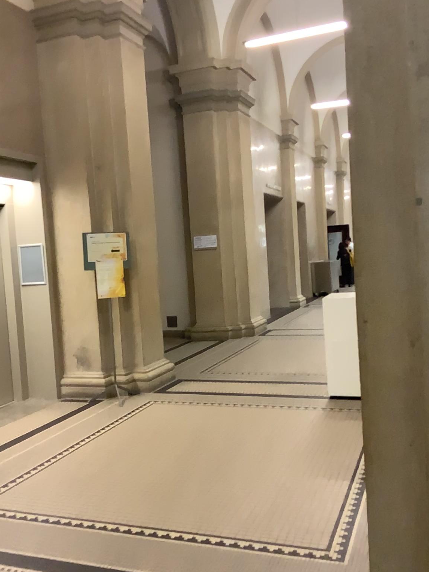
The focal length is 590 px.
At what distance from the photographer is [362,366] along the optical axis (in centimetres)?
188

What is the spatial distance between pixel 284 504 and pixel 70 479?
1.52m

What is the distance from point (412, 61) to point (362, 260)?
58 centimetres

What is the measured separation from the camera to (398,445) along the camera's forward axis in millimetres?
1702

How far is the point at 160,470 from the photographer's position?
165 inches

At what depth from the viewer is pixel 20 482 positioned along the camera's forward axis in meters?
4.08

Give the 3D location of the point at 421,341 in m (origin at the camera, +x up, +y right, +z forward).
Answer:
(-0.15, 0.54, 1.55)

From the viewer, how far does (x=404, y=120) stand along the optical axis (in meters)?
1.63

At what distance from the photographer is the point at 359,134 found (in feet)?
5.80

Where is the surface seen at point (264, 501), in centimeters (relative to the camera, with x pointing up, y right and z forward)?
(-129, 30, 358)

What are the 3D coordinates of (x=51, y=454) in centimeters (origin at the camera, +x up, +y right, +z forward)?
(-131, -128, 462)

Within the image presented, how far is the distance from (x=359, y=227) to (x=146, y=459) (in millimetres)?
3150

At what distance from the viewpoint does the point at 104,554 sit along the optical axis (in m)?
3.05

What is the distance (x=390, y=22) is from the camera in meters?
1.68

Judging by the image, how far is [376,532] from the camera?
1.85 meters

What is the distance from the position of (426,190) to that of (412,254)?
170 mm

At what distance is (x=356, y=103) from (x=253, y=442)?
339 cm
